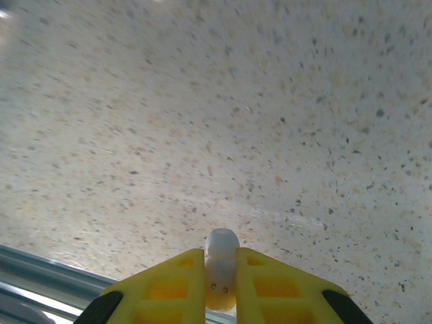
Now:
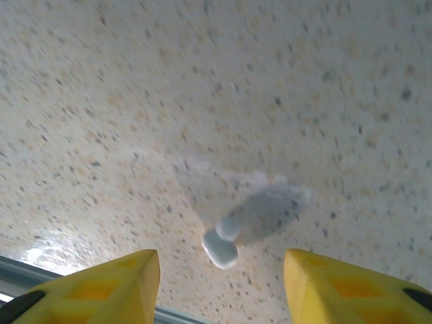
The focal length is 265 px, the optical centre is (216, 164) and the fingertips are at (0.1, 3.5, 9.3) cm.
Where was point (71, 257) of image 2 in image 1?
[105, 256]
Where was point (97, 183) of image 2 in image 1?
[134, 189]
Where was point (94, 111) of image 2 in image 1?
[136, 129]
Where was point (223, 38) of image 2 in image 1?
[240, 73]
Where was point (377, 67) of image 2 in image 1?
[357, 93]
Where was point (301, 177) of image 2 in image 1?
[303, 180]
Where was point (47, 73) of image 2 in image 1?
[101, 101]
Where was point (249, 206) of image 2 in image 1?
[261, 205]
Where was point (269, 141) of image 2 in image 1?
[277, 151]
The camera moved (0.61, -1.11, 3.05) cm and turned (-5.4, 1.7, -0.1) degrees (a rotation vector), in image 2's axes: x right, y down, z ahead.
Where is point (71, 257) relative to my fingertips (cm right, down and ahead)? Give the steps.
In image 1: (105, 256)
Lens distortion: small
Without the rotation = (105, 256) rotated by (5.4, -1.7, 0.1) degrees = (99, 230)
Shift in x = 99 - 71 = 28 px
Pixels from centre = 99 - 216 = -117 px
Depth = (focal length * move right - pixels from centre * move ahead) / shift = (265 * 0.61 - (-117) * 3.05) / 28 = (161.65 - (-356.85)) / 28 = 518.5 / 28 = 18.5 cm
Right of the camera: about -10.3 cm
Down from the camera: about 6.6 cm
Offset = (right, down, depth) - fingertips = (-10.3, 6.6, 18.5) - (0.1, 3.5, 9.3) = (-10.4, 3.1, 9.2) cm
Between the fingers? no
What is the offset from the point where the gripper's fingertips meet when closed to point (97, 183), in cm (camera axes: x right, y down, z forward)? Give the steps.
In image 1: (134, 189)
Lens distortion: small
Without the rotation = (134, 189) rotated by (5.4, -1.7, 0.1) degrees = (126, 164)
Shift in x = 126 - 97 = 29 px
Pixels from centre = 126 - 216 = -90 px
Depth = (focal length * move right - pixels from centre * move ahead) / shift = (265 * 0.61 - (-90) * 3.05) / 29 = (161.65 - (-274.5)) / 29 = 436.15 / 29 = 15.0 cm
Right of the camera = (x - centre x) * depth / focal length = (97 - 216) * 15.0 / 265 = -6.7 cm
Down from the camera = (y - centre y) * depth / focal length = (183 - 164) * 15.0 / 265 = 1.1 cm
Offset = (right, down, depth) - fingertips = (-6.7, 1.1, 15.0) - (0.1, 3.5, 9.3) = (-6.8, -2.4, 5.7) cm
Between the fingers? no
